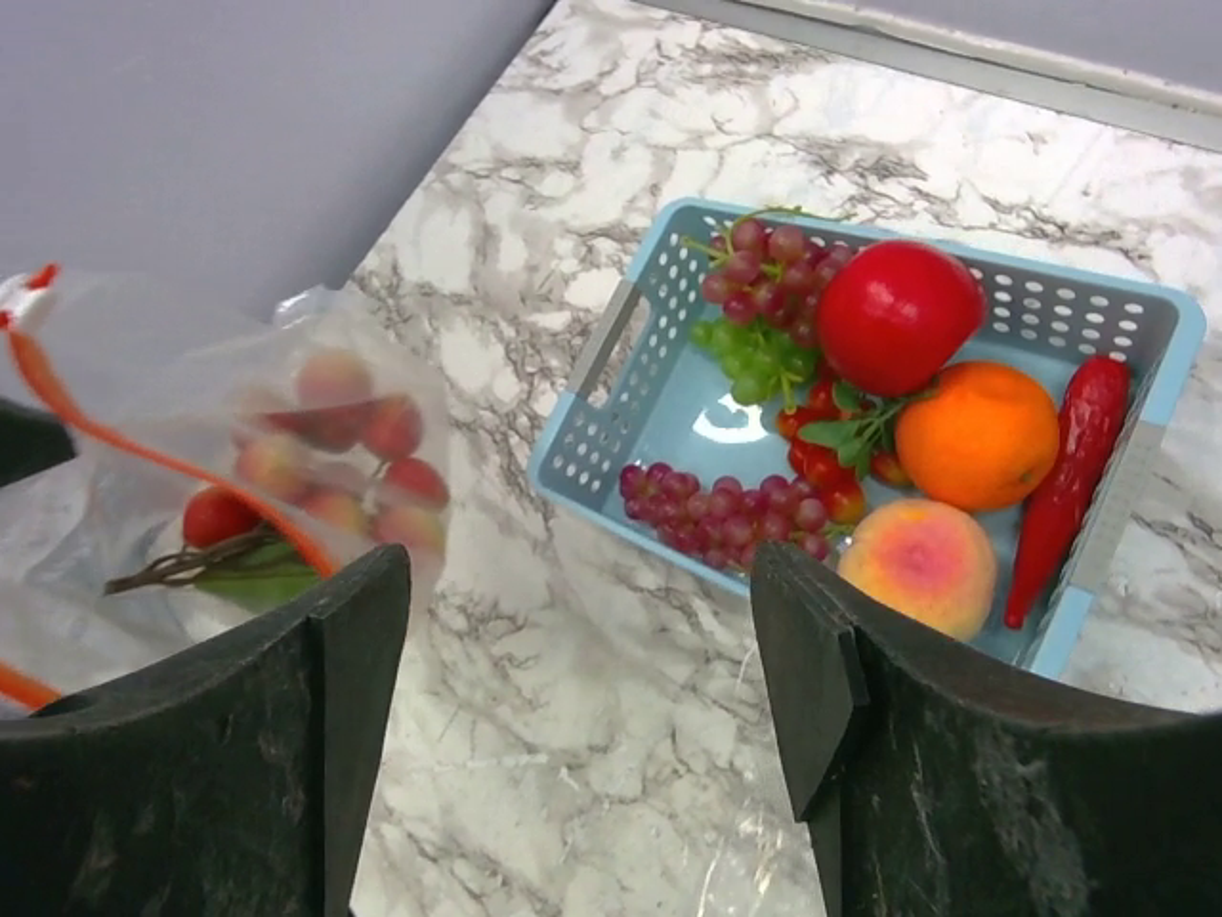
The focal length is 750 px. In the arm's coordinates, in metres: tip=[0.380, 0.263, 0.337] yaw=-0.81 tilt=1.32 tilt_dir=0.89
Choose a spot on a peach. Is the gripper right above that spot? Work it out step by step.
Peach: at (923, 558)
Going straight down, the gripper lands at: (842, 703)
Error right in the picture ~ 0.056 m
Error up in the picture ~ 0.056 m
Picture right, in the arm's axes = (cos(yaw), sin(yaw)) = (cos(-0.81), sin(-0.81)) = (0.689, -0.724)
Picture up, in the arm's axes = (-sin(yaw), cos(yaw)) = (0.724, 0.689)
Move = error right * picture right + error up * picture up = 0.056 * (0.689, -0.724) + 0.056 * (0.724, 0.689) = (0.079, -0.002) m
New position = tip + move = (0.380, 0.263) + (0.079, -0.002) = (0.459, 0.261) m
Distance to move = sqrt(0.079**2 + (-0.002)**2) = 0.079 m
Lined up (within 0.02 m)? 0.079 >= 0.02, so no
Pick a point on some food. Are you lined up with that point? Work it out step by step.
Food: at (1096, 396)
Going straight down, the gripper lands at: (842, 703)
Error right in the picture ~ 0.153 m
Error up in the picture ~ 0.140 m
Picture right, in the arm's axes = (cos(yaw), sin(yaw)) = (cos(-0.81), sin(-0.81)) = (0.689, -0.724)
Picture up, in the arm's axes = (-sin(yaw), cos(yaw)) = (0.724, 0.689)
Move = error right * picture right + error up * picture up = 0.153 * (0.689, -0.724) + 0.140 * (0.724, 0.689) = (0.207, -0.014) m
New position = tip + move = (0.380, 0.263) + (0.207, -0.014) = (0.587, 0.249) m
Distance to move = sqrt(0.207**2 + (-0.014)**2) = 0.207 m
Lined up (within 0.02 m)? 0.207 >= 0.02, so no
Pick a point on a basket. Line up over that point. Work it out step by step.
Basket: at (663, 409)
Going straight down, the gripper lands at: (842, 703)
Error right in the picture ~ -0.096 m
Error up in the picture ~ 0.201 m
Picture right, in the arm's axes = (cos(yaw), sin(yaw)) = (cos(-0.81), sin(-0.81)) = (0.689, -0.724)
Picture up, in the arm's axes = (-sin(yaw), cos(yaw)) = (0.724, 0.689)
Move = error right * picture right + error up * picture up = -0.096 * (0.689, -0.724) + 0.201 * (0.724, 0.689) = (0.079, 0.208) m
New position = tip + move = (0.380, 0.263) + (0.079, 0.208) = (0.459, 0.471) m
Distance to move = sqrt(0.079**2 + 0.208**2) = 0.222 m
Lined up already (within 0.02 m)? 0.222 >= 0.02, so no
